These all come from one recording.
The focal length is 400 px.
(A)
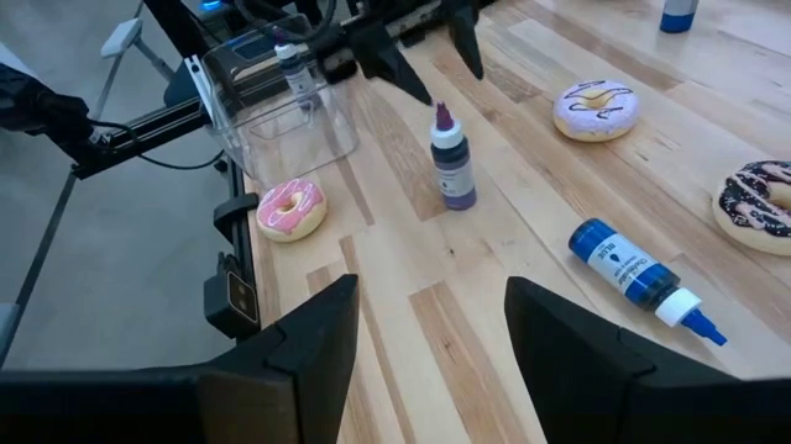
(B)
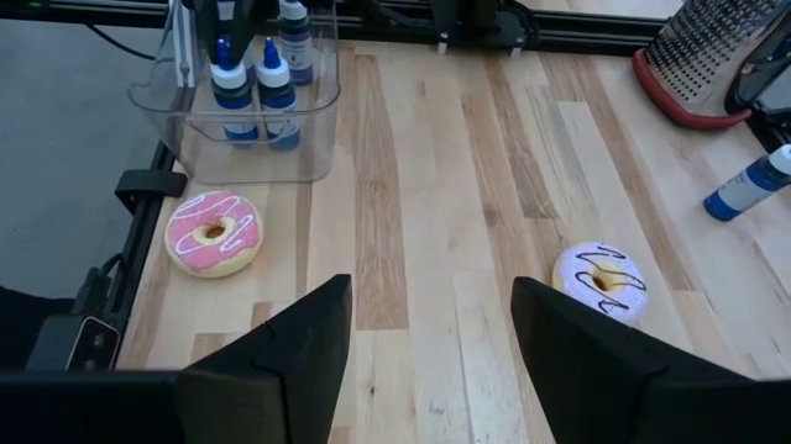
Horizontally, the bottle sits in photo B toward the right.
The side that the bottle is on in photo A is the right.
